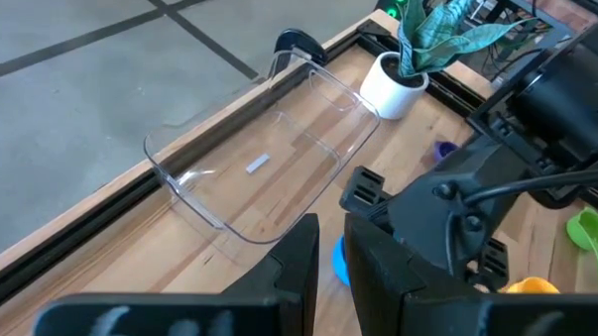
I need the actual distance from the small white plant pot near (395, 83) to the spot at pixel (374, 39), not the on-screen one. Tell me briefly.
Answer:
They're about 19.9cm apart.
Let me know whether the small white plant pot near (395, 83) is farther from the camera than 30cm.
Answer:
yes
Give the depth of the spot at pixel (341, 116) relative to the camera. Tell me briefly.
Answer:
55.9cm from the camera.
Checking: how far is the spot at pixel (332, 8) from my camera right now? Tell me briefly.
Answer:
I'd say 256.8cm.
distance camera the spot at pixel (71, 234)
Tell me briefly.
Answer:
Close to 33.7cm.
